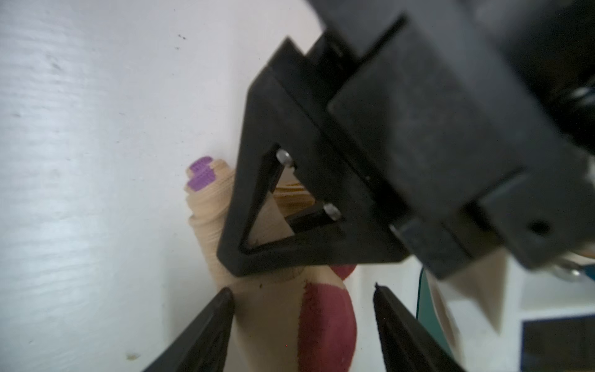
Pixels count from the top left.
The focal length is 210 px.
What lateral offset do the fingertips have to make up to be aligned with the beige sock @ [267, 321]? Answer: Looks like 1.6 centimetres to the left.
